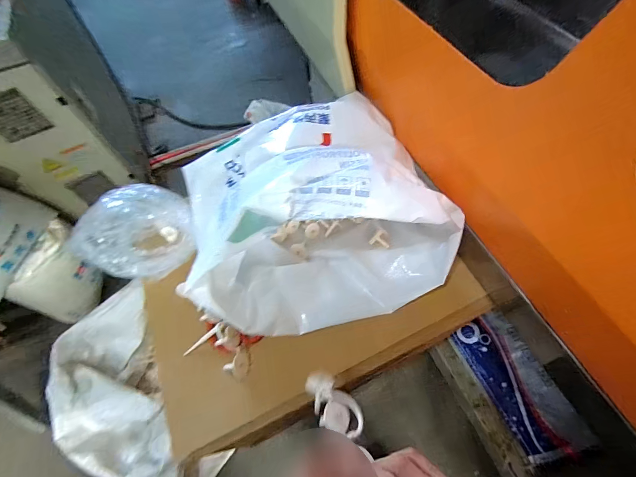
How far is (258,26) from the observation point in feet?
7.075

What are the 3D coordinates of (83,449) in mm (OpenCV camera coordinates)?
(-766, 691, 1006)

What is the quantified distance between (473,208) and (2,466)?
1921 millimetres

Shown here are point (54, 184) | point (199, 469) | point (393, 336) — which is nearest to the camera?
point (393, 336)

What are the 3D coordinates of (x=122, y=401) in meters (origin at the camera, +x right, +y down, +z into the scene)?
(-0.701, 0.584, 1.099)

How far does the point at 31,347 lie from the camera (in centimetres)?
115.6

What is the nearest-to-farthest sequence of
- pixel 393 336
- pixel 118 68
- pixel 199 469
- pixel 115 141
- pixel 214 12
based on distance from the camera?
pixel 393 336 → pixel 199 469 → pixel 115 141 → pixel 118 68 → pixel 214 12

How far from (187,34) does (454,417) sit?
2502 millimetres

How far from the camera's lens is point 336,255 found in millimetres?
582

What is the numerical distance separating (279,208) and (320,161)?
0.300 feet

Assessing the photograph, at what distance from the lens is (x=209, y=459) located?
1065mm

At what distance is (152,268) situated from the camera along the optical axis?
55.3 centimetres

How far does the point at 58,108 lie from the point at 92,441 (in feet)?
3.621

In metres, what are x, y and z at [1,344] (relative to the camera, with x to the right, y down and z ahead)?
(-1.097, 0.369, 1.066)

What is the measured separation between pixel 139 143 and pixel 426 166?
153.4 centimetres

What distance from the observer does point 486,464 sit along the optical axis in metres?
0.981

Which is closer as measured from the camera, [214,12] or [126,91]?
[126,91]

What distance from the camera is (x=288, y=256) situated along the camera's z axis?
1.898 ft

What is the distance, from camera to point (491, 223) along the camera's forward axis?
1.564 feet

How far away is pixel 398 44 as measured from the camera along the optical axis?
1.536 ft

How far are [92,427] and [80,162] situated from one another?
0.955m

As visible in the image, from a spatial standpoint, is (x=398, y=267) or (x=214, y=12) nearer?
(x=398, y=267)

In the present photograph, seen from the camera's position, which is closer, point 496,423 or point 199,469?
point 496,423
